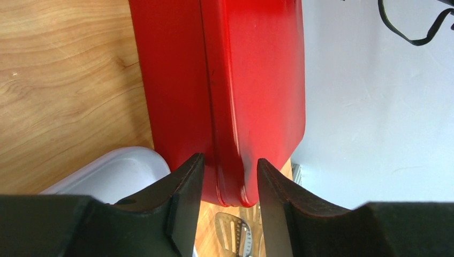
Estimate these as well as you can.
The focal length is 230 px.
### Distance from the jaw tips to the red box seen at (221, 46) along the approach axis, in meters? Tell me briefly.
Still 0.031 metres.

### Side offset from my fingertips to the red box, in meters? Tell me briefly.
Around 0.005 metres to the left.

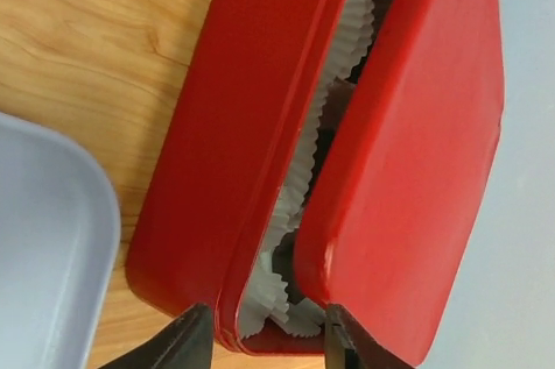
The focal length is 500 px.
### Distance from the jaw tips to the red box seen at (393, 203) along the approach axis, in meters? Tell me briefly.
Still 0.060 metres.

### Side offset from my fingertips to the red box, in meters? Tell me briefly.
Around 0.047 metres to the right.

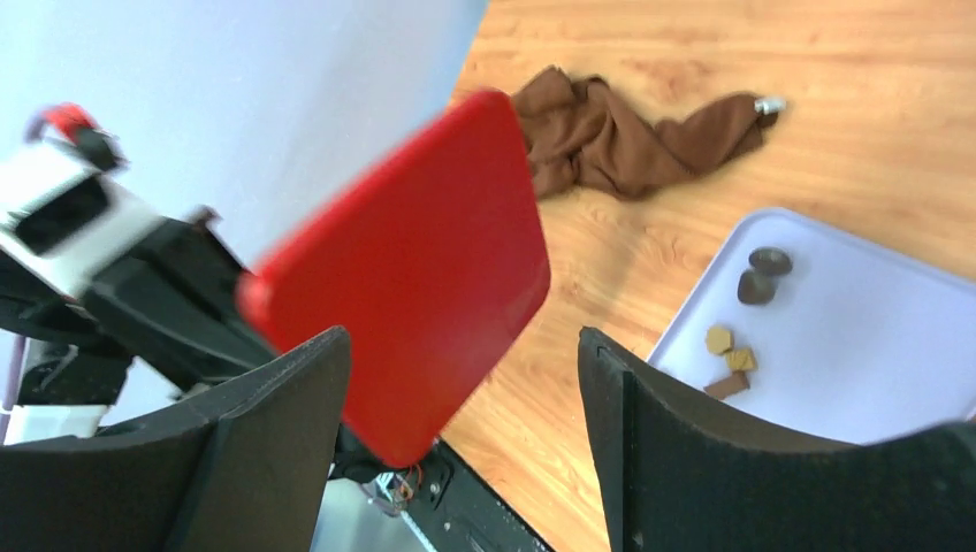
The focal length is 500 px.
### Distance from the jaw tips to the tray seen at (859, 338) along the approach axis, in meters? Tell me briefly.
Still 0.143 metres.

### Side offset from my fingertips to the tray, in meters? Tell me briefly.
Around 0.319 metres to the right.

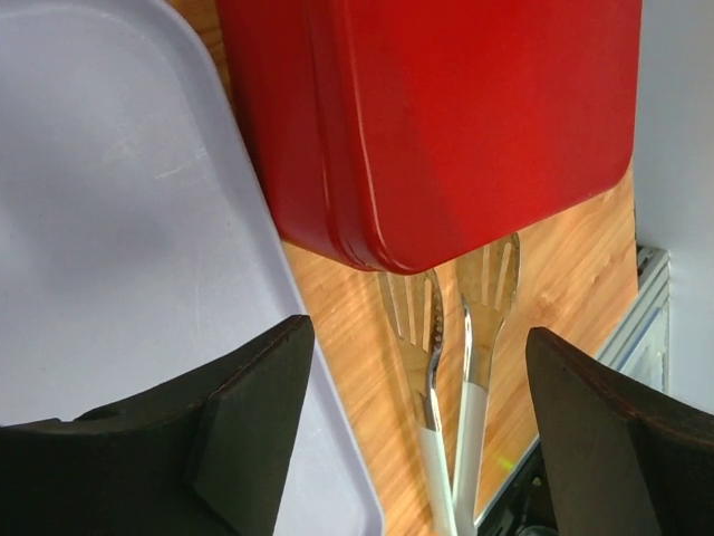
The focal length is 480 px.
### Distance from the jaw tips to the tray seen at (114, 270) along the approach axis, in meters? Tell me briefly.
Still 0.020 metres.

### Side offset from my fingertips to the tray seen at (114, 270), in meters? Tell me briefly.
Around 0.102 metres to the left.

